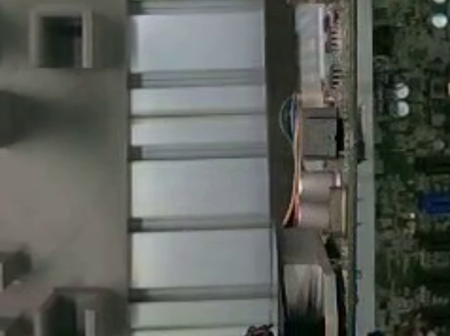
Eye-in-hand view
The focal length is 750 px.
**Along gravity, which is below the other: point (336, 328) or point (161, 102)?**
Point (161, 102)

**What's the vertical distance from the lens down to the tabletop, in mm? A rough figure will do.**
About 408 mm

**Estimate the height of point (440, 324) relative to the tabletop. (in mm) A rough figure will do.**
About 19 mm

